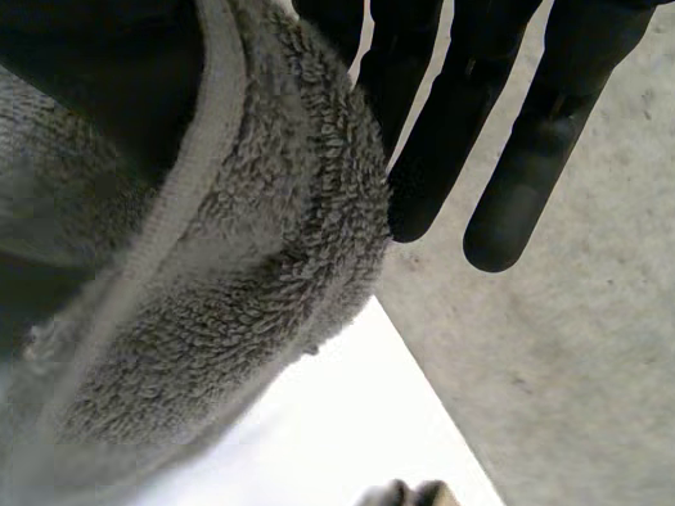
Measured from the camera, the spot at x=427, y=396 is 665 millimeters away.
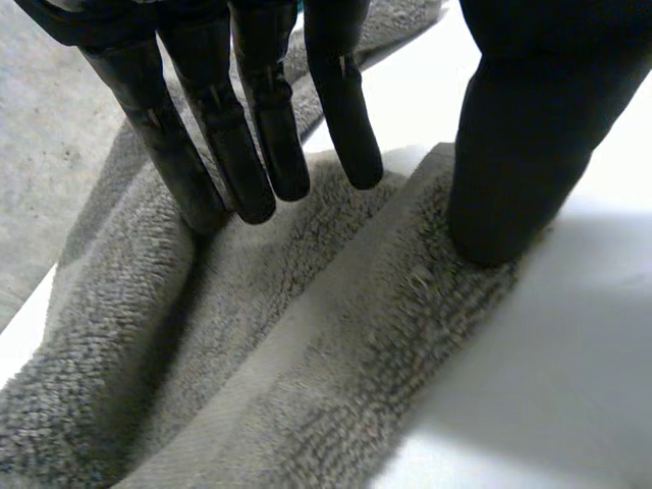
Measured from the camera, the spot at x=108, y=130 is 638 millimeters away.
